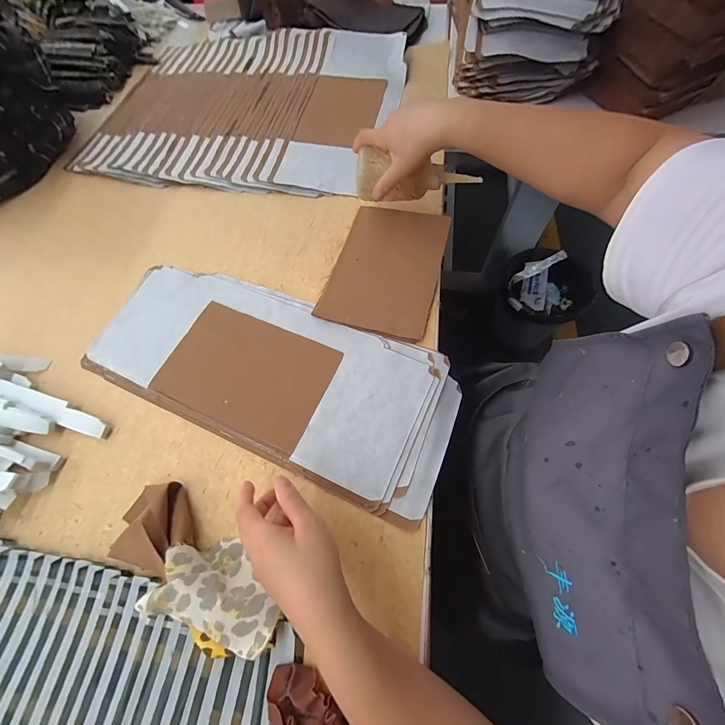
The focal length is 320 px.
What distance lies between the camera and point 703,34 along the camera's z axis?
42.7cm

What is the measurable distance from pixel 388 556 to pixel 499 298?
0.993 m

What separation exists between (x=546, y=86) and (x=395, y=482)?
2.270 feet

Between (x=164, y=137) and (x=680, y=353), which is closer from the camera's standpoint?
(x=680, y=353)

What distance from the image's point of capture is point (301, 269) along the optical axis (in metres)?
0.462

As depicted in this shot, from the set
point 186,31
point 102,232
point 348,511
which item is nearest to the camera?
point 348,511

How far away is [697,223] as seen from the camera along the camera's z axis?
218mm

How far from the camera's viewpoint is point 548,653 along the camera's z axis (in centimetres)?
21.8

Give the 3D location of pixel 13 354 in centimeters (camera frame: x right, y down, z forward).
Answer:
(-45.7, -1.1, 42.4)

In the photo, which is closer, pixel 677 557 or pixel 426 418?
pixel 677 557

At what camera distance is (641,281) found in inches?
9.85

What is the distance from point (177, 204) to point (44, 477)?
41.9 centimetres

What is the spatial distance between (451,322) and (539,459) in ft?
3.303

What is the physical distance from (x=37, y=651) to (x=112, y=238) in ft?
1.653

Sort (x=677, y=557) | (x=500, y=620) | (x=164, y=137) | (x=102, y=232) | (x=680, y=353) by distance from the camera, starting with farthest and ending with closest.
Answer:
1. (x=164, y=137)
2. (x=102, y=232)
3. (x=500, y=620)
4. (x=680, y=353)
5. (x=677, y=557)

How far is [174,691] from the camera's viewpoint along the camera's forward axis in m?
0.278

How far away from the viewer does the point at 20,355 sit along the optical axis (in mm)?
422

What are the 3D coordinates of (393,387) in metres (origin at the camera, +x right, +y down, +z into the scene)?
(0.036, 0.030, 0.376)

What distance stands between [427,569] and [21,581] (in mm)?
396

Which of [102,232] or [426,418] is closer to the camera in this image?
[426,418]

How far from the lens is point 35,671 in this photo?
0.289m

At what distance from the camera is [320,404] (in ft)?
1.226

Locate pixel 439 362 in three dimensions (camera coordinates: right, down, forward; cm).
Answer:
(9.2, 0.0, 38.7)
